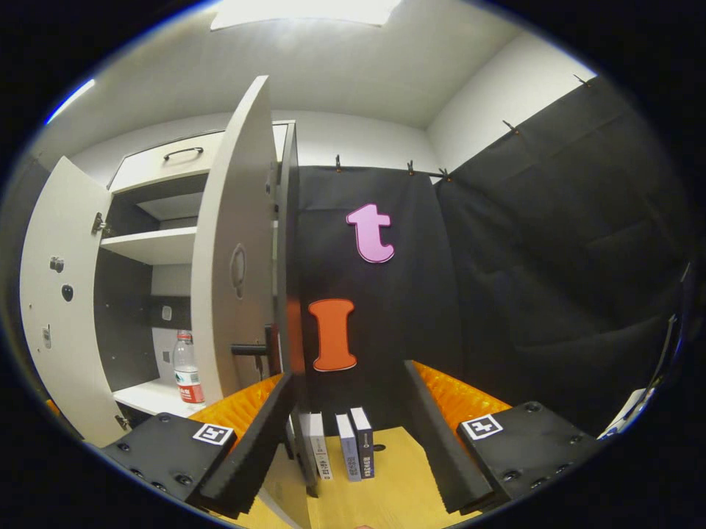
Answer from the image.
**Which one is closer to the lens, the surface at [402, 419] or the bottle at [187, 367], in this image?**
The bottle at [187, 367].

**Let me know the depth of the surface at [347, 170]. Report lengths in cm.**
Around 106.2 centimetres.

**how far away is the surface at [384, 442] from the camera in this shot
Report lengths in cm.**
Around 67.8 centimetres.

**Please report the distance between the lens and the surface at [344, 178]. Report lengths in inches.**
Around 40.7 inches.

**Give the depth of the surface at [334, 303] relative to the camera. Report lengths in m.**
Around 0.838 metres.

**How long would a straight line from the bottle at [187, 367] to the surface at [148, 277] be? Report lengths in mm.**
Around 426 millimetres.

